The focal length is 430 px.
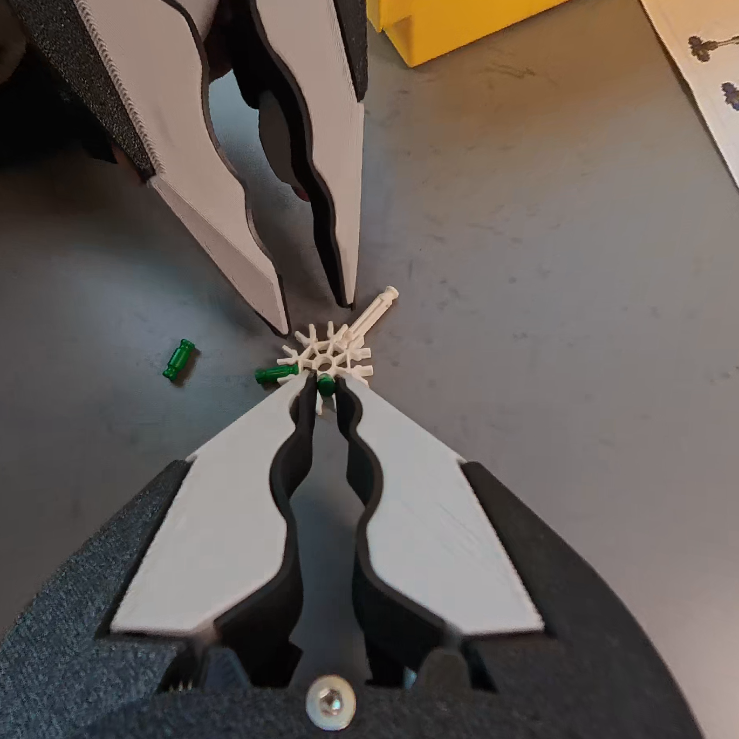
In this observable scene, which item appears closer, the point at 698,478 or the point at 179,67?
the point at 179,67

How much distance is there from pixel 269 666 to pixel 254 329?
12.9 centimetres

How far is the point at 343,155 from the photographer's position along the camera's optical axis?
0.152 m

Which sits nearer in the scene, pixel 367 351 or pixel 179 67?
pixel 179 67

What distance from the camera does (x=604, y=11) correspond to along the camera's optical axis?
0.247 meters

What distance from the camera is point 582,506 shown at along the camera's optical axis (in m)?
0.150

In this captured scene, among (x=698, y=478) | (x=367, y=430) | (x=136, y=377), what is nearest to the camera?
(x=367, y=430)

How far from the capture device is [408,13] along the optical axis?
0.706ft

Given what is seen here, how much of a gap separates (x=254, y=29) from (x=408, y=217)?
0.092 meters

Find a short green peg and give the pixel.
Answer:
(325,384)

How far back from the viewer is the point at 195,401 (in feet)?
0.570

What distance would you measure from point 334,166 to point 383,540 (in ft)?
0.403

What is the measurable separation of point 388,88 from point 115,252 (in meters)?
0.157

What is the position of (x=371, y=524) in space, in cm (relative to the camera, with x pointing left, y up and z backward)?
(0.0, -2.9, -7.8)

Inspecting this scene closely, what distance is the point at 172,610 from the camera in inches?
2.33

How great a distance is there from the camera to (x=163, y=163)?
126 millimetres

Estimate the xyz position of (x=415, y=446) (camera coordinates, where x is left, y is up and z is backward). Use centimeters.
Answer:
(-1.0, -1.9, -10.1)

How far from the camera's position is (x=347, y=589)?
0.463 feet
